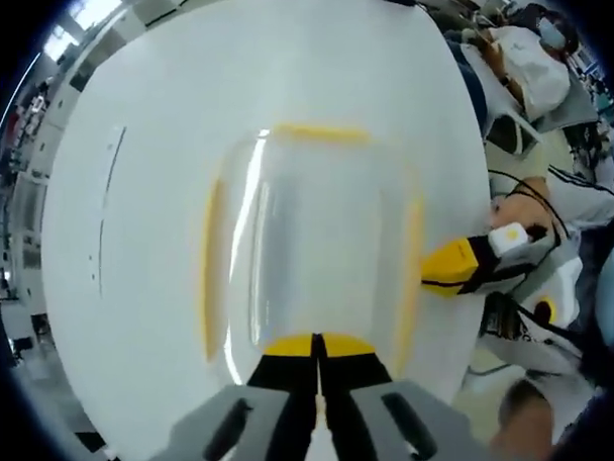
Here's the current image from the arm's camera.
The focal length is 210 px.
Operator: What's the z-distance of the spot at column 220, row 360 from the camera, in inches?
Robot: 7.9 inches
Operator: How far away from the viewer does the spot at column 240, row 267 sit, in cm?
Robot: 20.8 centimeters
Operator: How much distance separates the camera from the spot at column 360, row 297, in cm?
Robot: 19.7 centimeters
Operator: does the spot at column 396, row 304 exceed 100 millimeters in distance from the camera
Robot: yes
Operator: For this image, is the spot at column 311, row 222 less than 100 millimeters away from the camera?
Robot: no
